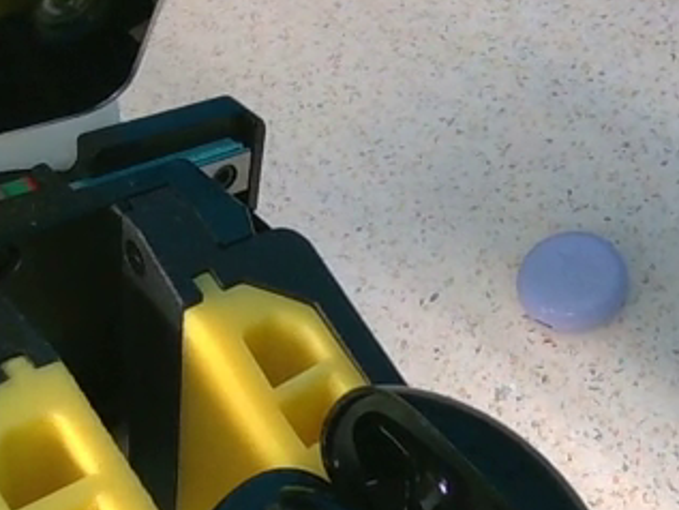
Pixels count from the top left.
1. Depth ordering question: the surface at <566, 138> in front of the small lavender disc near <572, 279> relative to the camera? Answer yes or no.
No.
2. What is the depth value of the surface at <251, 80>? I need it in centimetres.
55.8 centimetres.
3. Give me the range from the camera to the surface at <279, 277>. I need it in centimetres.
12.9 centimetres.
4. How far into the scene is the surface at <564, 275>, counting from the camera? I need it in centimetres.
37.9 centimetres.
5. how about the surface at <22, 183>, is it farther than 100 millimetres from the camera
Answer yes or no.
Yes.
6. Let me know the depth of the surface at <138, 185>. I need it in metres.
0.134 metres.
